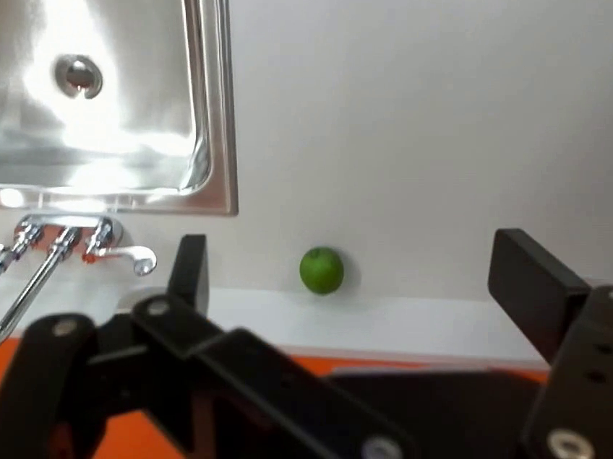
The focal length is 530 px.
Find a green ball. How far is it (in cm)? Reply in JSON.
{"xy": [322, 270], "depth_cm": 70.9}
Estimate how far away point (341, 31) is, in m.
0.573
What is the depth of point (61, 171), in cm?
76.9
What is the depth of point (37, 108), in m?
0.772
